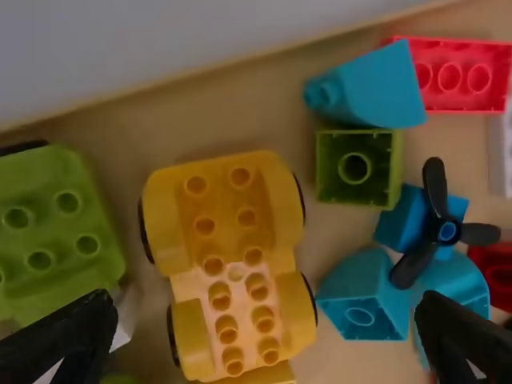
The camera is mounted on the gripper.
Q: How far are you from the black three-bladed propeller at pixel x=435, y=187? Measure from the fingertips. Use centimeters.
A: 9.6 cm
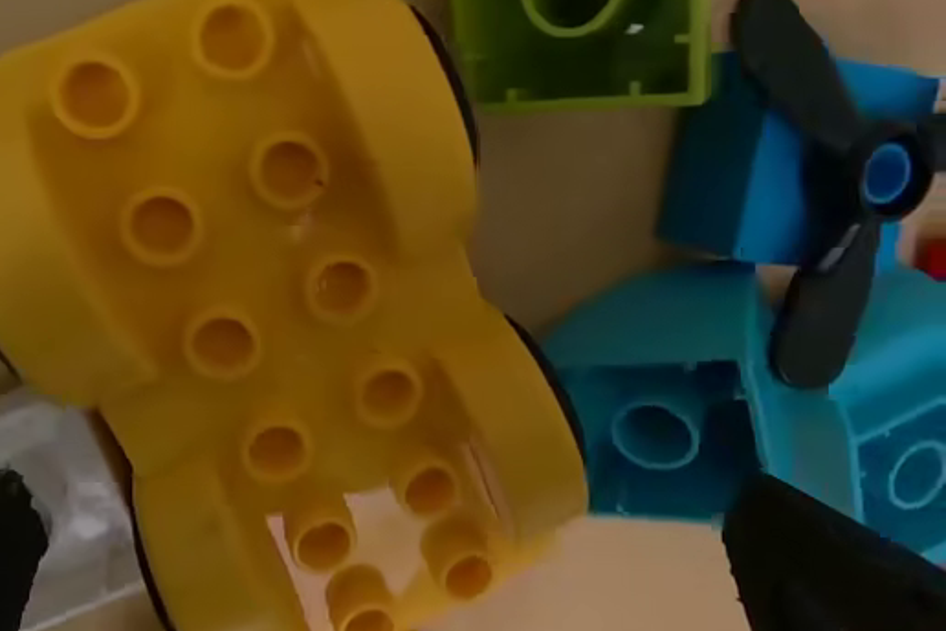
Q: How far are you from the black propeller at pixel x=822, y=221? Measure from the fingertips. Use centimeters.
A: 8.1 cm
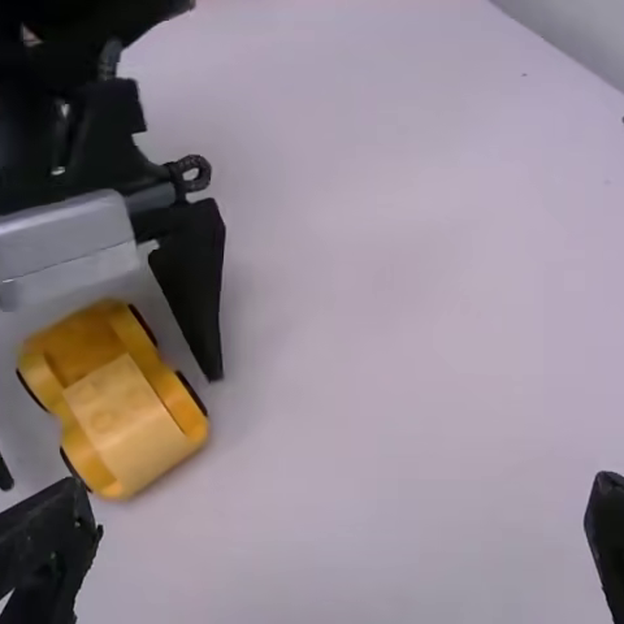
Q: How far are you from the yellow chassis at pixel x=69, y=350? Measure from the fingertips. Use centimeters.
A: 19.1 cm
